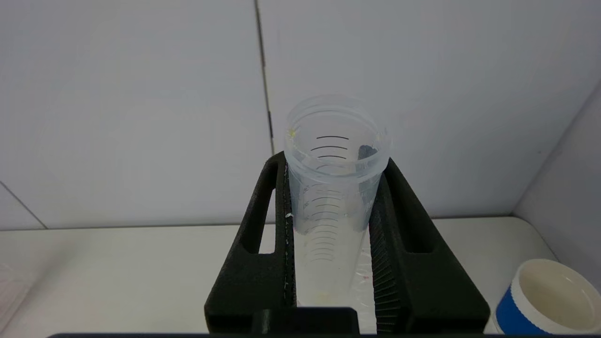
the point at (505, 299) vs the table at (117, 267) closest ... The point at (505, 299).
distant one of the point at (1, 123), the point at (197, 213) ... The point at (197, 213).
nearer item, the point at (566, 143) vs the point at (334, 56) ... The point at (334, 56).
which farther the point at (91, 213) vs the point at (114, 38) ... The point at (91, 213).
